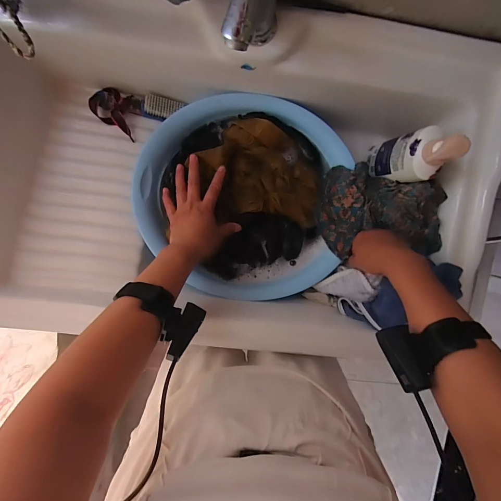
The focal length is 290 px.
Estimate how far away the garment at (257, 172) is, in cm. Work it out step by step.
Endpoints: (199, 171), (319, 171)
Physical size ~ 21.3 cm
Size in the image = 319 - 199 = 120 px
Distance = focal length * physical size / size in the image = 290 * 21.3 / 120 = 51.5 cm
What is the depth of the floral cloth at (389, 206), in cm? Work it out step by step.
Endpoints: (320, 199), (446, 198)
Physical size ~ 22.0 cm
Size in the image = sqrt((446 - 320)**2 + (199 - 198)**2) = 126 px
Distance = focal length * physical size / size in the image = 290 * 22.0 / 126 = 50.6 cm
